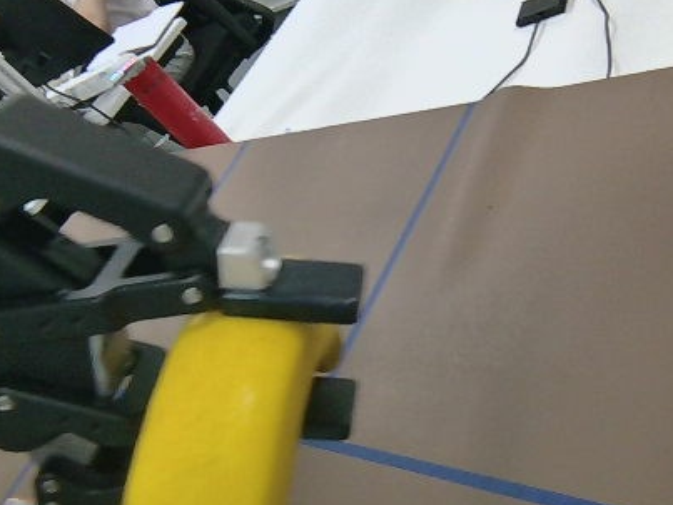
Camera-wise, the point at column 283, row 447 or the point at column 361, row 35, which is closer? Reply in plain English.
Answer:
The point at column 283, row 447 is closer.
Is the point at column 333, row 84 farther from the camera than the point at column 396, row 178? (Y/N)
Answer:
Y.
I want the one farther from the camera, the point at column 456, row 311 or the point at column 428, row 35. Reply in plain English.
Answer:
The point at column 428, row 35 sits farther back.
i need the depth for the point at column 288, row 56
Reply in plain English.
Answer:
The point at column 288, row 56 sits about 123.9 cm away.
